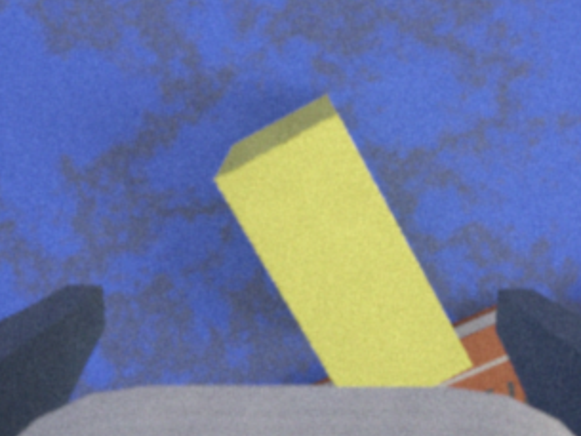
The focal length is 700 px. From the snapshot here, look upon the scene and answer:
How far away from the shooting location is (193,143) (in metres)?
0.270

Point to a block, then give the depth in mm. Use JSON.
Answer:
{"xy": [338, 254], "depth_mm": 213}

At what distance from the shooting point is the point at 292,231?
0.694 feet

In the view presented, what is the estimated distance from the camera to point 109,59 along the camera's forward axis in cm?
26.2

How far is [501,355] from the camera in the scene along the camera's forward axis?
0.906 feet

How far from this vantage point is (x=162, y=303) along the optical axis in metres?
0.288

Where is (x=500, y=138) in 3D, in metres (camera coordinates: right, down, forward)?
(0.082, -0.031, 0.269)

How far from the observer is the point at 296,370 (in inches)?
11.61

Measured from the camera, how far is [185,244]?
28.1 centimetres

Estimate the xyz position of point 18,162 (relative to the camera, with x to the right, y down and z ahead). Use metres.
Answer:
(-0.105, -0.021, 0.273)

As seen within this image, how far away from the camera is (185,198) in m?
0.276
